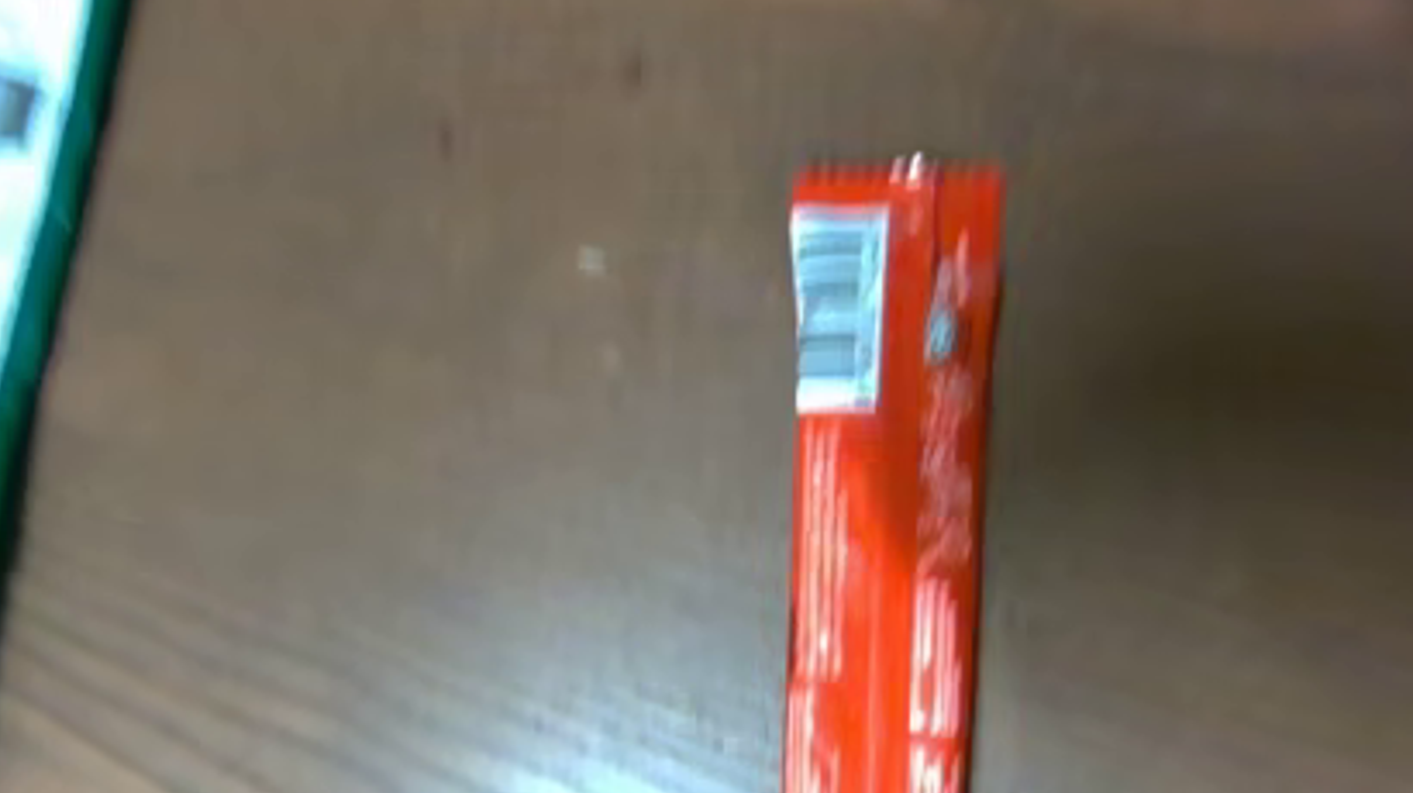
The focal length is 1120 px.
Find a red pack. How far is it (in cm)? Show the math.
Position in the image: (897, 225)
Edge pixels: (791, 641), (974, 648)
Apparent size = √((974 − 791)² + (648 − 641)²) = 183 px
Physical size ≈ 2.9 cm
Distance = focal length × physical size ÷ apparent size = 1120 × 2.9 ÷ 183 = 17.7 cm
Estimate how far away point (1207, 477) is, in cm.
16.9
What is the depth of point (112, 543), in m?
0.231
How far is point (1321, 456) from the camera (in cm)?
16.5
